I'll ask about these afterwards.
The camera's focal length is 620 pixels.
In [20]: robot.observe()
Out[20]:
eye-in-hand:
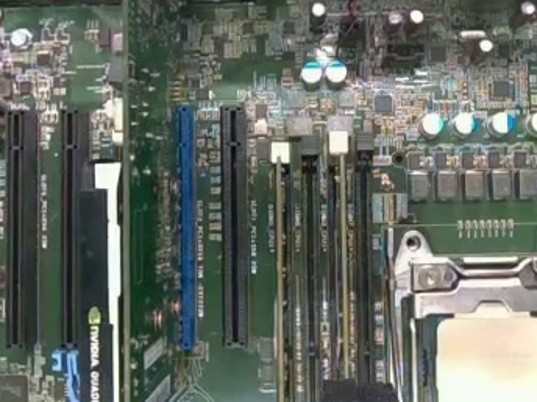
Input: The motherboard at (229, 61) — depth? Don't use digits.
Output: twenty-four centimetres
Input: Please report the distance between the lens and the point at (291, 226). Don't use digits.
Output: twenty-four centimetres
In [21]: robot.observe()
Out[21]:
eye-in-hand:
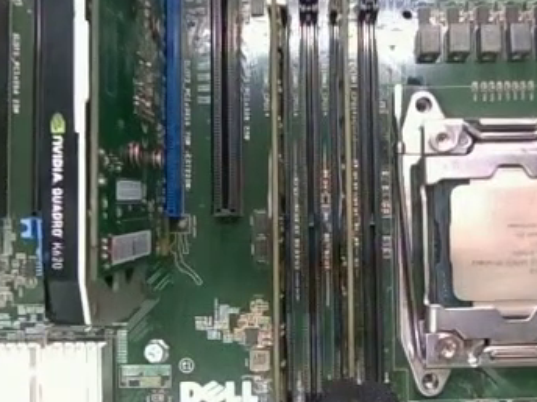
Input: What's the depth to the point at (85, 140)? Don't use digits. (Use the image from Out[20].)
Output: twenty-four centimetres
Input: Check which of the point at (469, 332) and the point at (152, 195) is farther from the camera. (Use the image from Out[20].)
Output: the point at (469, 332)
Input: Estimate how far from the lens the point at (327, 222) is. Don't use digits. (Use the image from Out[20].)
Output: twenty-four centimetres
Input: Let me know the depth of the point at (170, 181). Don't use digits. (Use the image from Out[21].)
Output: twenty-one centimetres
